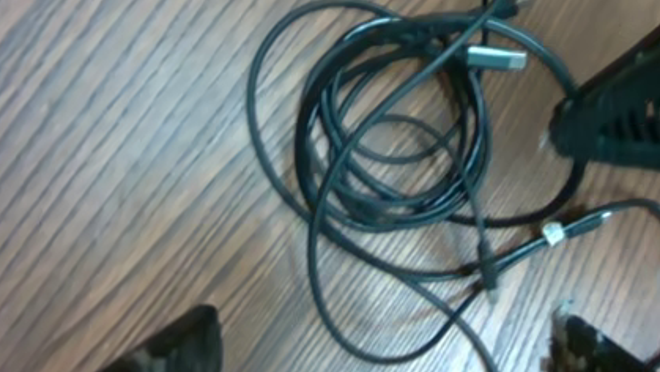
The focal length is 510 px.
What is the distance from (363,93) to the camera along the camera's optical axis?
0.266 metres

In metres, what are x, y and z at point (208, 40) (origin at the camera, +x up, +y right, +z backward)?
(0.070, -0.058, -0.251)

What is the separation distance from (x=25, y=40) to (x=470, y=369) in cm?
26.6

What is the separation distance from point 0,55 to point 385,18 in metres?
0.175

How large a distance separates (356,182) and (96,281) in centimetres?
12.5

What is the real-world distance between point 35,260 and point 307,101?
0.137 meters

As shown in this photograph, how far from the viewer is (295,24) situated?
259 millimetres

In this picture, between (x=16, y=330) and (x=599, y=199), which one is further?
(x=599, y=199)

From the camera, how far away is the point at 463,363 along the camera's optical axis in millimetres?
272

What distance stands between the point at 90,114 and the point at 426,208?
0.164 m

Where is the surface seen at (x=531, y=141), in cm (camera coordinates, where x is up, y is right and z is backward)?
(2.6, 11.7, -28.5)

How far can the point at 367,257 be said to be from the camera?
0.261 metres

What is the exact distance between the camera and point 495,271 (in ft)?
0.898

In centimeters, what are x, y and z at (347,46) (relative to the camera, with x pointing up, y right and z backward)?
(7.0, 0.9, -25.6)

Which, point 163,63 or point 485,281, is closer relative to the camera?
point 163,63

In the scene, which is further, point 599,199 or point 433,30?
point 599,199

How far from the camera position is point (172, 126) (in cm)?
24.7

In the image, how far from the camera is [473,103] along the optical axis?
0.868 ft

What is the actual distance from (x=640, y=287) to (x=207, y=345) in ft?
0.968

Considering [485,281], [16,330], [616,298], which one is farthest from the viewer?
[616,298]

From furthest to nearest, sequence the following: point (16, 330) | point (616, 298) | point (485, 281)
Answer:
1. point (616, 298)
2. point (485, 281)
3. point (16, 330)

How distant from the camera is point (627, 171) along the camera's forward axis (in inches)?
11.70

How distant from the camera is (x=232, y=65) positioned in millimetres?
253
